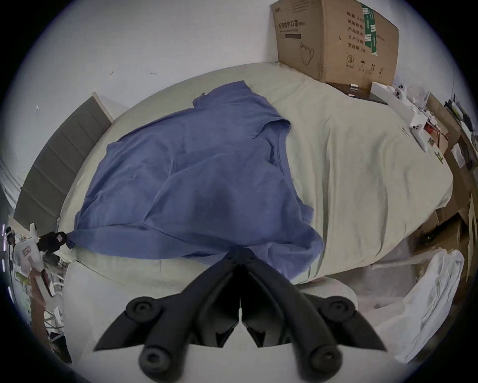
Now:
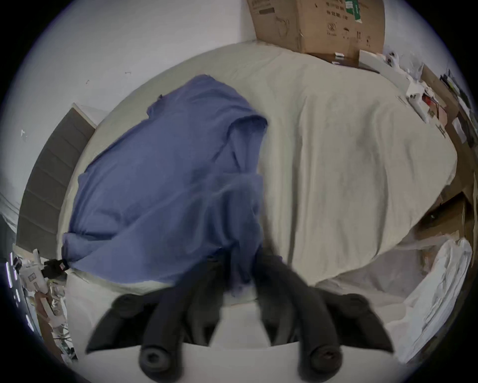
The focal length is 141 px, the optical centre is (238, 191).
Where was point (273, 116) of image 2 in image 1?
[303, 137]
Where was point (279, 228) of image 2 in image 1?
[314, 226]
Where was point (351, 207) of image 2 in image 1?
[362, 214]
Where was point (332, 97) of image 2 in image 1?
[349, 127]
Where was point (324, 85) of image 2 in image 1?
[343, 116]
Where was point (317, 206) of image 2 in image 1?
[339, 212]
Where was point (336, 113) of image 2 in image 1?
[352, 142]
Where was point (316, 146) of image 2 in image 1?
[338, 168]
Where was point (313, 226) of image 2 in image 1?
[337, 226]
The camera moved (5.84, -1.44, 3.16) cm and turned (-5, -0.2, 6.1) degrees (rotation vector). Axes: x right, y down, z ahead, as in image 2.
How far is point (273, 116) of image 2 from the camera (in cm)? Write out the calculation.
Same point in image 1: (303, 137)
Lens distortion: too large to triangulate
Depth by eye ≈ 18.1 cm
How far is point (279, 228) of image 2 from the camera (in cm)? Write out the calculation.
Same point in image 1: (314, 226)
Lens distortion: too large to triangulate
Depth by eye ≈ 12.1 cm
